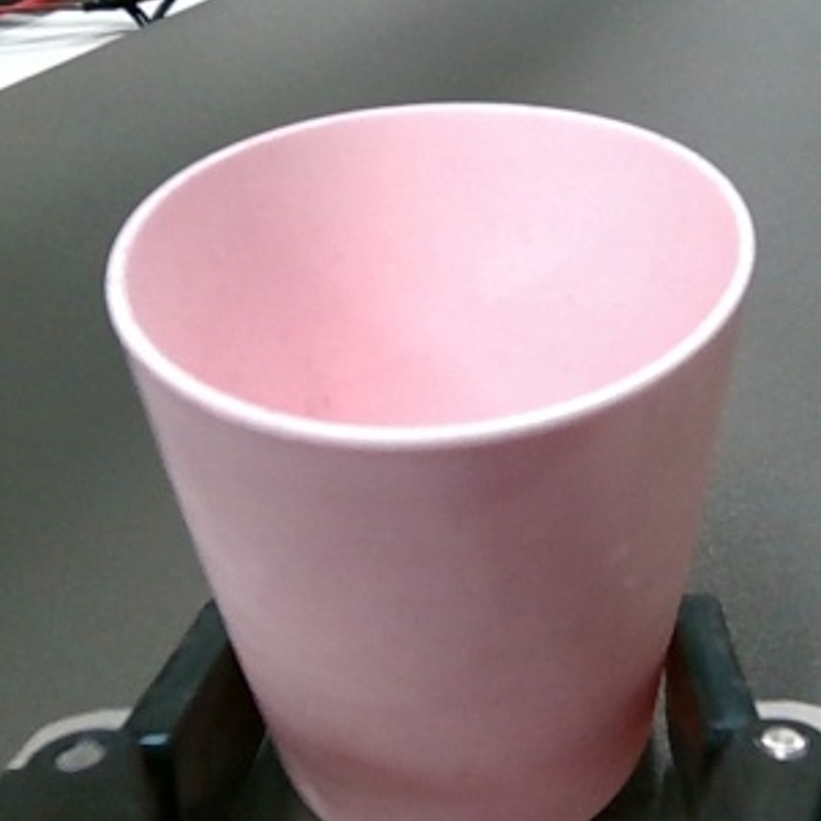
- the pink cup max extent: 0.097m.
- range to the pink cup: 0.157m.
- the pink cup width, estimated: 0.058m.
